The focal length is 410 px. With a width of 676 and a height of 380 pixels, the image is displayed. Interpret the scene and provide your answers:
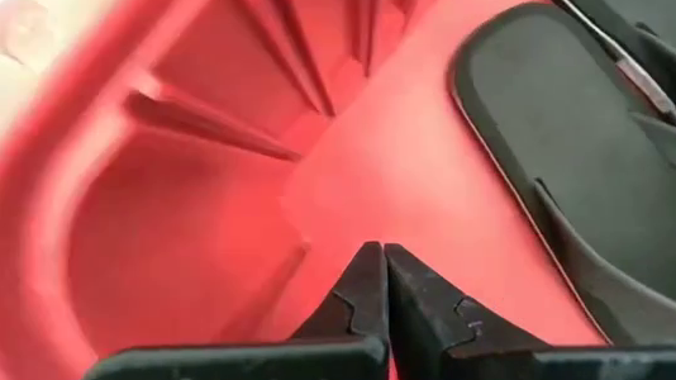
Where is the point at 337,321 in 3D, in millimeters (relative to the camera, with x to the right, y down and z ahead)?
(0, 21, 66)

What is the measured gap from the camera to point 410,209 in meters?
0.242

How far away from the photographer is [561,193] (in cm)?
22.4

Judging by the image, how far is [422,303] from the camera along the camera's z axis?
0.239 feet

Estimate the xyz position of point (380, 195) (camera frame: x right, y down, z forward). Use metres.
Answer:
(0.025, 0.003, 0.244)

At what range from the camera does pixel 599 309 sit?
0.223 metres

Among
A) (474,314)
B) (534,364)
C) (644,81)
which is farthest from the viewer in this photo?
(644,81)

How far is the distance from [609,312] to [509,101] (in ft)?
0.420

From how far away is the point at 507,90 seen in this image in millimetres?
227

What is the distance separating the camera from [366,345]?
3.7 cm

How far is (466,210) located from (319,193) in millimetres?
88

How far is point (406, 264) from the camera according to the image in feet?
0.299

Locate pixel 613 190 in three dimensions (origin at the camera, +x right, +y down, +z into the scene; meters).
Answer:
(0.151, 0.000, 0.219)

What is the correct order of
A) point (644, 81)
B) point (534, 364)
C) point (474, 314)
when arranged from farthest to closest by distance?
point (644, 81), point (474, 314), point (534, 364)

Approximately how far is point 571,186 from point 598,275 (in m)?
0.049

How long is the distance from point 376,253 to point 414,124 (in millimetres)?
157

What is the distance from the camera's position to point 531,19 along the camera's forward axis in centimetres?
22.9

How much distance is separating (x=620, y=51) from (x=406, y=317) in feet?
0.736

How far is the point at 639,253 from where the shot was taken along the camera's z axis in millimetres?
215

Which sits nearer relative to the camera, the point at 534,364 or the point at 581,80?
the point at 534,364

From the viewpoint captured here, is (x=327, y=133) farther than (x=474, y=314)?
Yes

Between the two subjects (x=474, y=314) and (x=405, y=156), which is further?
(x=405, y=156)
